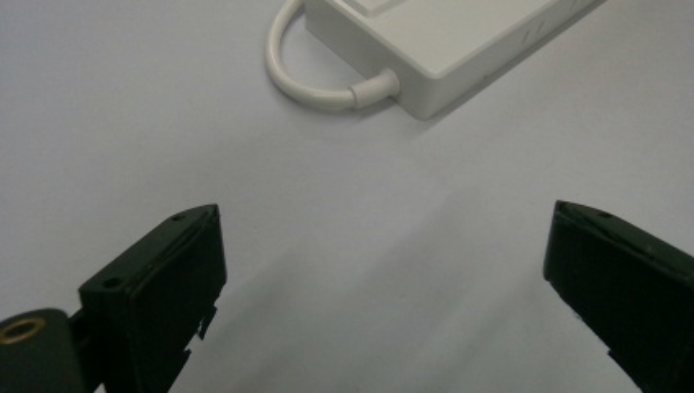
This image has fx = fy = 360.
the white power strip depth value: 5.7 inches
